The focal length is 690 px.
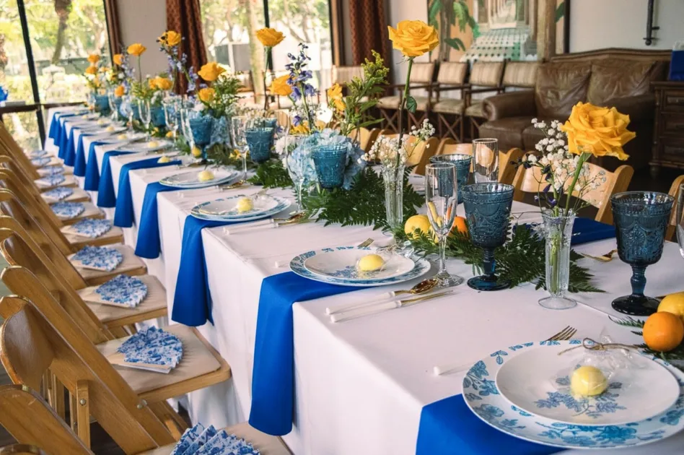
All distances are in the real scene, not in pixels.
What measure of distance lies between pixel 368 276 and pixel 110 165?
2.45m

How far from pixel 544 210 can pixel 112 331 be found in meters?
1.71

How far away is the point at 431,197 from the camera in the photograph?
1.28 metres

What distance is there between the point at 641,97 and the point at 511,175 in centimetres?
328

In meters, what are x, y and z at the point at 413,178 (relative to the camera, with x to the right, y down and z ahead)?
(0.26, -0.18, 2.45)

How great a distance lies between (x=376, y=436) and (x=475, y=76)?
276 inches

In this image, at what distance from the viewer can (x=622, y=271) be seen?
4.36ft

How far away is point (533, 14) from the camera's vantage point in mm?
6773

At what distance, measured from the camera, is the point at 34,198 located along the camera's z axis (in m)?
2.74

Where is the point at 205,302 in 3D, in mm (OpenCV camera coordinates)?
(-374, 205, 1886)

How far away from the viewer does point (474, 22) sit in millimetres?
7633

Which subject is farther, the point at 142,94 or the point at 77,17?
the point at 77,17

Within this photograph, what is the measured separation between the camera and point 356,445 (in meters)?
1.08

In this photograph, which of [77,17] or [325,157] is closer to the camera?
[325,157]

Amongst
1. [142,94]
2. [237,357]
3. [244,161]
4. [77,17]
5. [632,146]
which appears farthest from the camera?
[77,17]

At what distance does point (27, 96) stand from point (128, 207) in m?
6.15

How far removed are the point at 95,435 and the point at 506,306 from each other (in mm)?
1748

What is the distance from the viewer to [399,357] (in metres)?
1.01

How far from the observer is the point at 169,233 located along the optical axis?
2.28 metres

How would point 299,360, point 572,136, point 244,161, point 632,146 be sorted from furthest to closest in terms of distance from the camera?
1. point 632,146
2. point 244,161
3. point 299,360
4. point 572,136

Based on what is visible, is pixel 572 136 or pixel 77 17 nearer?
pixel 572 136

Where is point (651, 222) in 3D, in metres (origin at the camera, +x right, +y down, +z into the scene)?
(0.50, -0.01, 1.10)

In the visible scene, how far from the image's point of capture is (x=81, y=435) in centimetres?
141
